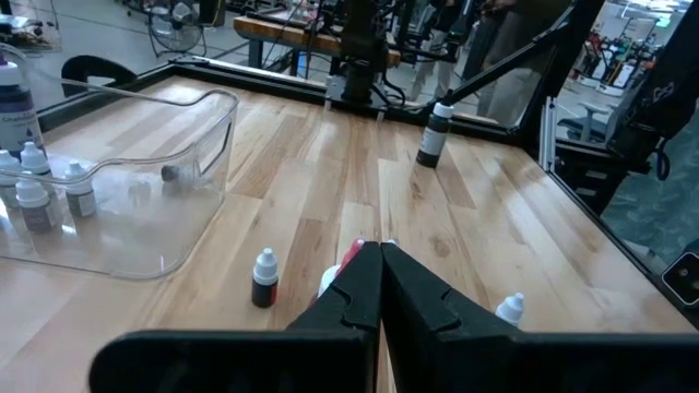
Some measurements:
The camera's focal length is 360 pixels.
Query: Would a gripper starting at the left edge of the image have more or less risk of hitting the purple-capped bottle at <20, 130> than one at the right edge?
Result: more
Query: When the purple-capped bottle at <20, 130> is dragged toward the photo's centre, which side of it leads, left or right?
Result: right
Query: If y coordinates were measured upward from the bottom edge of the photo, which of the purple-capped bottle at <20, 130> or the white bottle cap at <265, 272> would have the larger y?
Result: the purple-capped bottle
